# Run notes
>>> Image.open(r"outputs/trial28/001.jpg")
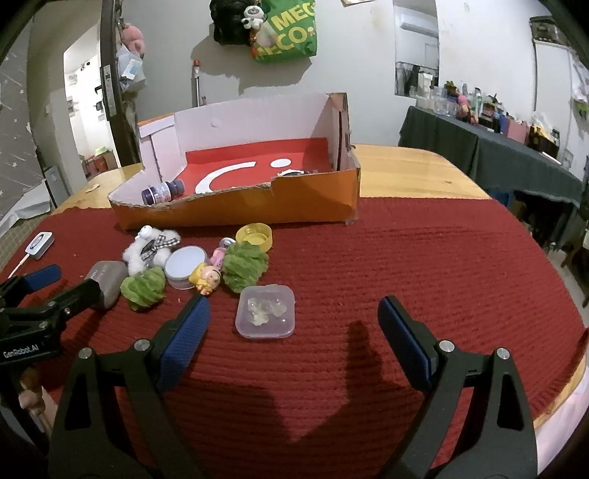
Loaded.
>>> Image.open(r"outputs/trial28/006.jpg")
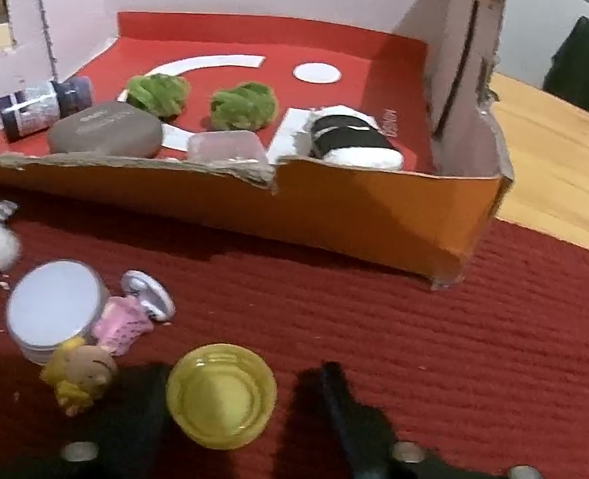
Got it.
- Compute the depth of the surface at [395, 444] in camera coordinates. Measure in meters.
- 0.080m
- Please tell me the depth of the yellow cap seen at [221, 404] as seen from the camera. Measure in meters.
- 0.103m
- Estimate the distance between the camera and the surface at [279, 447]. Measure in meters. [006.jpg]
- 0.109m
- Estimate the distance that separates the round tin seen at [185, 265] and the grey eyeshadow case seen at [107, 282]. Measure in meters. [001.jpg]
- 0.076m
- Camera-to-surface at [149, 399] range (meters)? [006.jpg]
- 0.089m
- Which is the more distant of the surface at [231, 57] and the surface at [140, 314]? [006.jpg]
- The surface at [231, 57]
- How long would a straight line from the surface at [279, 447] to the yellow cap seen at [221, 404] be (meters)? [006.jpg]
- 0.023m
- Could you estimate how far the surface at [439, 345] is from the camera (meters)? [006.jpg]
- 0.137m
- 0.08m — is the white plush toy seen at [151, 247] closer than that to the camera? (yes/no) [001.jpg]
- No
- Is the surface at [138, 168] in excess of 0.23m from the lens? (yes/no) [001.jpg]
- Yes
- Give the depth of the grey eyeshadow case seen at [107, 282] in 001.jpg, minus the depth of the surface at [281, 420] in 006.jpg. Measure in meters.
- 0.026m
